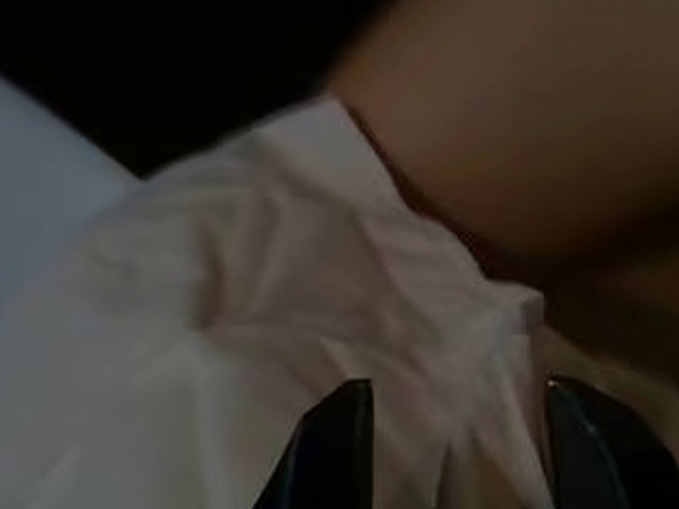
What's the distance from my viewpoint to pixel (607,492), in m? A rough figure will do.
0.08 metres
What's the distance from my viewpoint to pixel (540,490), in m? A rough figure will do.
0.10 metres
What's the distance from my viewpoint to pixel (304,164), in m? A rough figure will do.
0.25 metres
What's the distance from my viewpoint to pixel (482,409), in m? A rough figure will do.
0.12 metres
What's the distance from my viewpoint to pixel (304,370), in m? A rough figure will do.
0.14 metres
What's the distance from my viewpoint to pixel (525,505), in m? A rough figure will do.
0.10 metres
